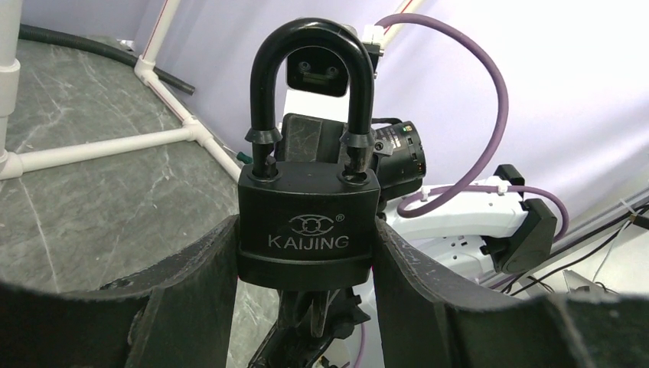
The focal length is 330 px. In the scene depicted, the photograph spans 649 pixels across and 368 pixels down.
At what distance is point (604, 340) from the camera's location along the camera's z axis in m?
0.031

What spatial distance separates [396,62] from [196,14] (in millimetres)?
470

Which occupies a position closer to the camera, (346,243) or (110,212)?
(346,243)

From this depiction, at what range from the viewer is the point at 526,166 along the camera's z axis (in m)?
0.637

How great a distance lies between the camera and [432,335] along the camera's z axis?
6.4cm

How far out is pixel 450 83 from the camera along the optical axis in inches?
24.65

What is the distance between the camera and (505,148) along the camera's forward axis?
2.095 ft

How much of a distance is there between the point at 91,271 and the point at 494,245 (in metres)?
0.516

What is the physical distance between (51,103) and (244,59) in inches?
14.62

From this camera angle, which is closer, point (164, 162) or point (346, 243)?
point (346, 243)

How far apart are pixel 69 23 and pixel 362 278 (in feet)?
2.771

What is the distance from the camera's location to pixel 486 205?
0.366 m

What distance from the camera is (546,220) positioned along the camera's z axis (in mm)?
357

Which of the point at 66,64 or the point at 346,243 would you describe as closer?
the point at 346,243

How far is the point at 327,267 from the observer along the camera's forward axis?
0.411 ft

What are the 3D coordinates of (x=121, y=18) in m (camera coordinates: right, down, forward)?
(-0.466, -0.386, 0.753)

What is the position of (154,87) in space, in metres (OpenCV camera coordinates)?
(-0.372, -0.217, 0.720)

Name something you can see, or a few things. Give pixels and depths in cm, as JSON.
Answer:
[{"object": "black KAIJING padlock", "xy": [308, 222], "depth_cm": 11.9}]
